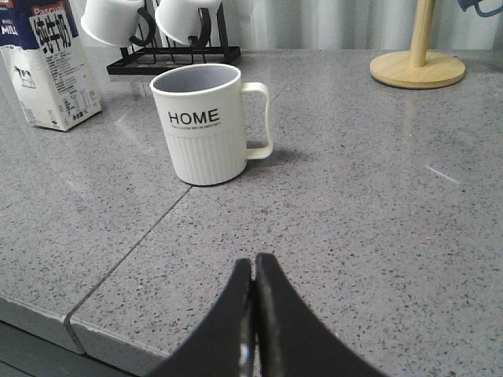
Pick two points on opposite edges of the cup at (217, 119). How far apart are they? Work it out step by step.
True span ~ 11.5 cm
Edges: (202, 64), (234, 176)
Span in the image = sqrt((234 - 202)**2 + (176 - 64)**2) = 116 px
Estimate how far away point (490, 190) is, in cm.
33.0
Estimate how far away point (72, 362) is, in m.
0.279
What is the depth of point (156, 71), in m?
0.691
